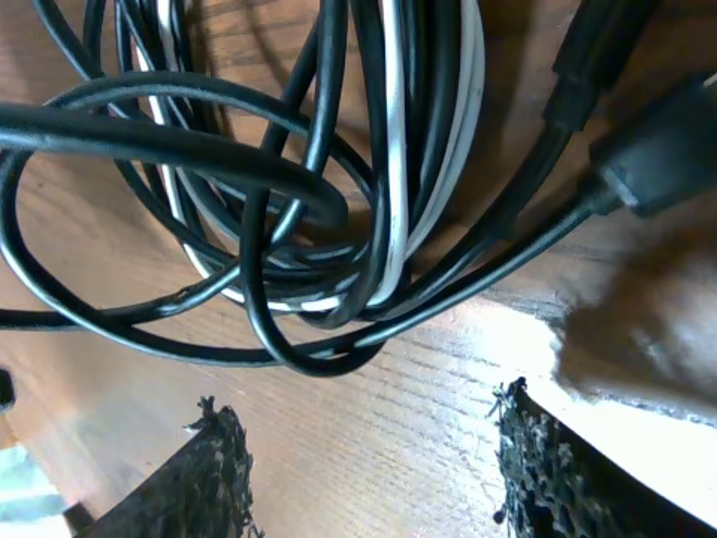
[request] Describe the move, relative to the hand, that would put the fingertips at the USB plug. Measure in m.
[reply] right by 0.050 metres, up by 0.060 metres and back by 0.001 metres
